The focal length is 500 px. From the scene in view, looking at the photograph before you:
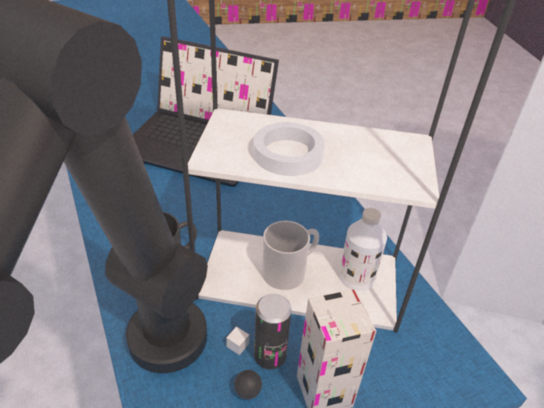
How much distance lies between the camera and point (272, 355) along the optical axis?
0.780 m

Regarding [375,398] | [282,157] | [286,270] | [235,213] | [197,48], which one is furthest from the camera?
[197,48]

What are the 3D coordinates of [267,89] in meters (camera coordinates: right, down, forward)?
(-0.011, -0.284, 1.247)

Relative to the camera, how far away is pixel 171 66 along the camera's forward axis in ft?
4.283

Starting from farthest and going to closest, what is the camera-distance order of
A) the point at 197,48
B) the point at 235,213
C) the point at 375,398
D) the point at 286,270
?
the point at 197,48 > the point at 235,213 > the point at 286,270 > the point at 375,398

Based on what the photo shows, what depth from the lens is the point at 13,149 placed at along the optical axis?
419 millimetres

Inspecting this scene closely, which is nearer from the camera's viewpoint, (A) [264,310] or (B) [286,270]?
(A) [264,310]

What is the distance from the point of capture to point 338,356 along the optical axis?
65.4 cm

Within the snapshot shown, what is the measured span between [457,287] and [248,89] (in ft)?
3.433

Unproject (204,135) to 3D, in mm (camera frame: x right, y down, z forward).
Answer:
(-105, -106, 783)

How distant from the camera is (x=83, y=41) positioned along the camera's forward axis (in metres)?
0.401

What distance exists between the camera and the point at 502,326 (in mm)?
1745

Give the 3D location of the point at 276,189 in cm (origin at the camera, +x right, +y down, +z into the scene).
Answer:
(1.0, -3.4, 115.4)

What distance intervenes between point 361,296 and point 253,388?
0.914 ft

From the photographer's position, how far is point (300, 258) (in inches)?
34.59

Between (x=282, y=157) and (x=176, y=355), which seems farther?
(x=176, y=355)

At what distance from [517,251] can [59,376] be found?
1475mm

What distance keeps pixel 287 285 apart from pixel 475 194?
5.422 ft

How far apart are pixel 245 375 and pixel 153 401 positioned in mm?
146

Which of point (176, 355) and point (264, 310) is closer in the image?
point (264, 310)

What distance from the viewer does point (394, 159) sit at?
29.81 inches

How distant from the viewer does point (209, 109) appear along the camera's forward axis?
51.79 inches

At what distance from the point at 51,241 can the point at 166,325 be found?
138.8 cm
